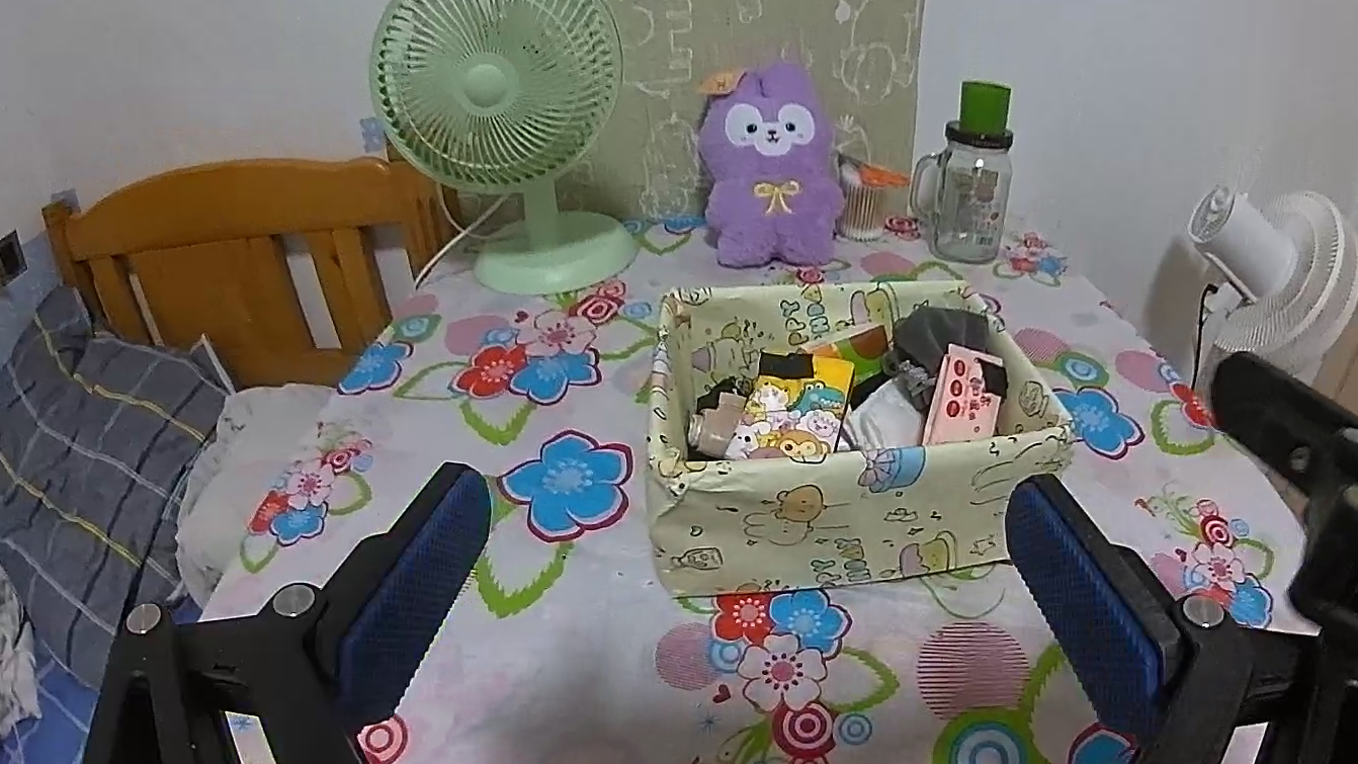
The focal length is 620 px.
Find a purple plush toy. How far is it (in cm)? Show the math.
Location: (768, 134)
Edges: (712, 172), (833, 160)
Size in pixels = sqrt((833 - 712)^2 + (172 - 160)^2) = 122 px
Actual size: about 12.6 cm
Distance from the camera = focal length * actual size / size in pixels = 620 * 12.6 / 122 = 64.0 cm
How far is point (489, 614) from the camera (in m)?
0.276
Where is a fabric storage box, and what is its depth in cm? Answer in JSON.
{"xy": [847, 518], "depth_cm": 26.2}
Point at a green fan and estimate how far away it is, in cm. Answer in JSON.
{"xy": [498, 48], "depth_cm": 43.2}
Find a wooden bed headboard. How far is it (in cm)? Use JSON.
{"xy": [218, 289], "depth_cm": 71.0}
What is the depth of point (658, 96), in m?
0.689
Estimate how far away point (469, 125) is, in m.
0.458
